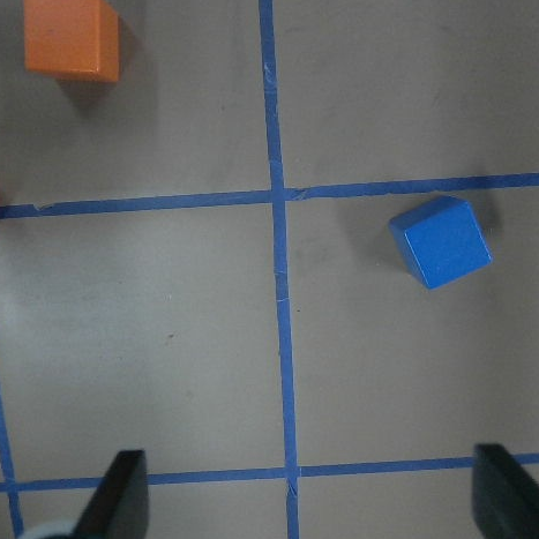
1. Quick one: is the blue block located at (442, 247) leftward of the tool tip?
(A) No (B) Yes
(A)
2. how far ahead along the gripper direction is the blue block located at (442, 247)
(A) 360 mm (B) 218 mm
(B)
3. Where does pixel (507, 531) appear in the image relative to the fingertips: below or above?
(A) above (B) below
(B)
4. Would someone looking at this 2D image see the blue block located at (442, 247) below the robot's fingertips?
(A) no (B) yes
(A)
